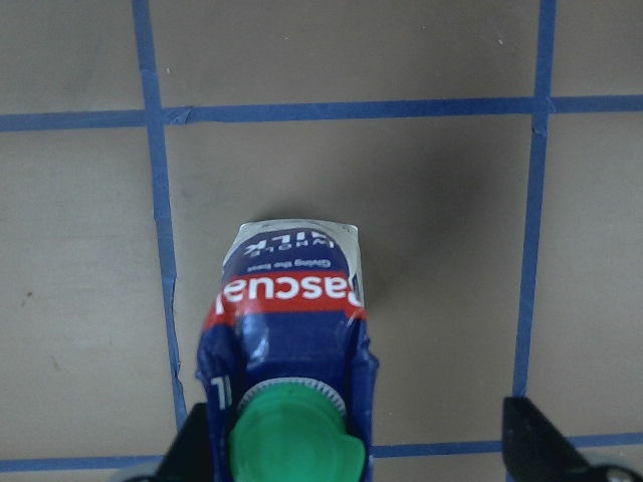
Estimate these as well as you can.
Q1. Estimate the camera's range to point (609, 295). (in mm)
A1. 317 millimeters.

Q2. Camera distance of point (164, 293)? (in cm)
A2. 30.8 centimeters.

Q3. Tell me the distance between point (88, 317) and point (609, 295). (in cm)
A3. 35.3 centimeters.

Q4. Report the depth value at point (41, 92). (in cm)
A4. 27.7 centimeters.

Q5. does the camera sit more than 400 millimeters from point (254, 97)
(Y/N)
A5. N.

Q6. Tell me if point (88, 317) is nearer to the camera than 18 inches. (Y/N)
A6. Y.

